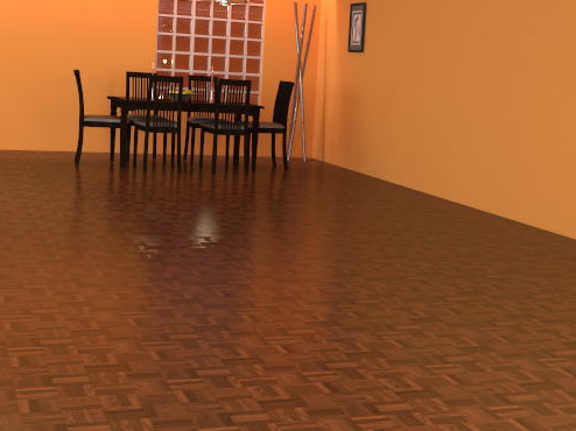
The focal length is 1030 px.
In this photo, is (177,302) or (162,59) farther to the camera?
(162,59)

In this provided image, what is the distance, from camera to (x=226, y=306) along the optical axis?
160 inches

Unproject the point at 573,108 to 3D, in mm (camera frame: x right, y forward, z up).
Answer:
(1745, 6206, 653)

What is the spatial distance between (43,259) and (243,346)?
5.40 ft

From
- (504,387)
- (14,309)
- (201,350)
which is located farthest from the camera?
(14,309)

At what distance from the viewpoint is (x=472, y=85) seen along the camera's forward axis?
7441 mm

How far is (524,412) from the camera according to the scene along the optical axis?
9.61 feet

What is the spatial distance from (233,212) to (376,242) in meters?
1.22

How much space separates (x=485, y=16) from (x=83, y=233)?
3371mm

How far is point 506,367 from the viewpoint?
11.1 ft

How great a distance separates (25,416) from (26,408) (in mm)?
64

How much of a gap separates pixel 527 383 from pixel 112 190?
4.65 meters

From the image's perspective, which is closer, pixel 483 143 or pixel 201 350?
pixel 201 350

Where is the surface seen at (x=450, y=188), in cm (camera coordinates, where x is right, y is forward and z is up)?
(123, 778, 21)

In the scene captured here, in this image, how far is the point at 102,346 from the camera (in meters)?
3.43

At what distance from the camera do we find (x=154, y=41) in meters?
10.1

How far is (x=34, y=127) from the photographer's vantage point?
992 centimetres

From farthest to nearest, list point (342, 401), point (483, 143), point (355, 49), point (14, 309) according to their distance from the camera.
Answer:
1. point (355, 49)
2. point (483, 143)
3. point (14, 309)
4. point (342, 401)

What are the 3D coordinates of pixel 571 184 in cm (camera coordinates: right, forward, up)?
(174, 622, 19)

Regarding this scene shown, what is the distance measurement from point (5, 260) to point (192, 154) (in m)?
4.82

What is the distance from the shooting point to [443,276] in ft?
15.9

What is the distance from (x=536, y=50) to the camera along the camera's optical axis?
6.60 metres

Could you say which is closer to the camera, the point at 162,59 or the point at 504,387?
the point at 504,387
